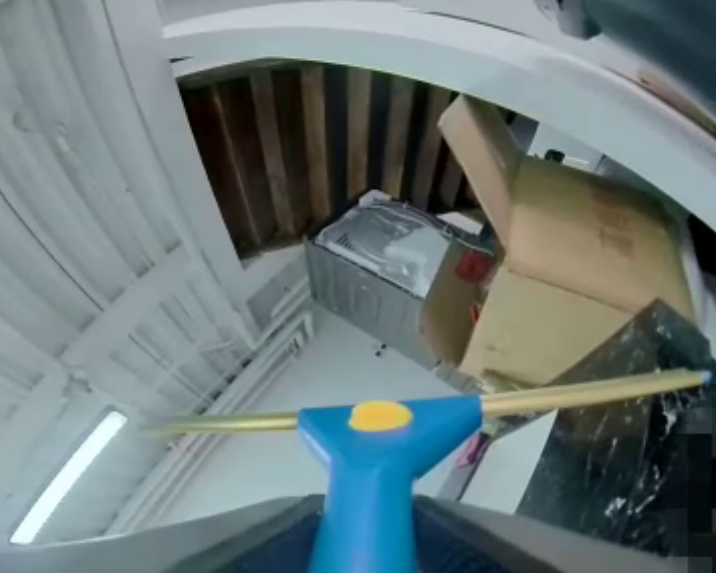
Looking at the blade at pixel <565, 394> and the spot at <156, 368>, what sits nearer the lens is the blade at pixel <565, 394>.
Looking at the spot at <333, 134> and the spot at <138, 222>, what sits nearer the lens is the spot at <138, 222>.
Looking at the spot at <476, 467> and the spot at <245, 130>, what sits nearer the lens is the spot at <476, 467>.
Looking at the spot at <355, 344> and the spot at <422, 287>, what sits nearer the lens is the spot at <422, 287>.
